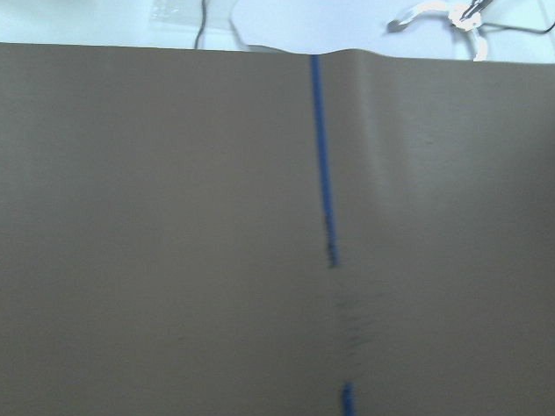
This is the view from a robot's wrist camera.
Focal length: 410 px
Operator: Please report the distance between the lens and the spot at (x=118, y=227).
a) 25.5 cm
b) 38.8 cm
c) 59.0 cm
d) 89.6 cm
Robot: b
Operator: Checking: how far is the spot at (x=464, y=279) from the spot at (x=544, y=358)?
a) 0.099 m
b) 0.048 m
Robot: a
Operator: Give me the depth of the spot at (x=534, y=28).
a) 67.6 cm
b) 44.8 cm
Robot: a
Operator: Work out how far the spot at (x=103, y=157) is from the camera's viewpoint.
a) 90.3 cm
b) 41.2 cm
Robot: b
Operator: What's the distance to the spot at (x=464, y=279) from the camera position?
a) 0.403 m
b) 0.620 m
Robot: a
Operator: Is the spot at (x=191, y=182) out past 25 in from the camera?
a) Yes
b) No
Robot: b
